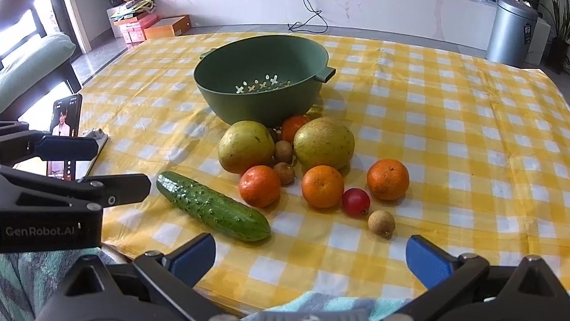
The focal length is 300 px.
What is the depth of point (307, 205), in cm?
32.4
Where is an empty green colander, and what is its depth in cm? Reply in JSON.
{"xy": [261, 82], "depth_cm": 50.3}
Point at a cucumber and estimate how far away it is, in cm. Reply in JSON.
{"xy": [214, 206], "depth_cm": 28.5}
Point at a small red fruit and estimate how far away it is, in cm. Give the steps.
Pixel: (356, 202)
Endpoints: (355, 187), (355, 218)
Apparent size = 218 - 187 = 31 px
Actual size ≈ 3.2 cm
Distance = focal length · actual size / apparent size = 300 · 3.2 / 31 = 31.0 cm
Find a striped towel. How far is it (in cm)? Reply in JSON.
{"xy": [336, 303], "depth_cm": 21.3}
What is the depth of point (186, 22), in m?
1.869
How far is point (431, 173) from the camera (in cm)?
34.8
